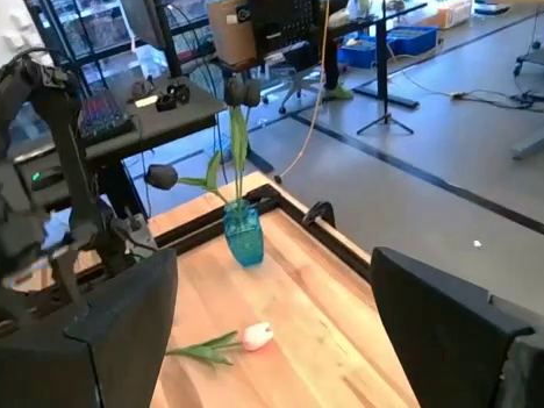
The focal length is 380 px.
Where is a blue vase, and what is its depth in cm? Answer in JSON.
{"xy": [244, 238], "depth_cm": 69.1}
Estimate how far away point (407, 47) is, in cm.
392.2
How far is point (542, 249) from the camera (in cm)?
167.7
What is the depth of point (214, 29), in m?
2.451
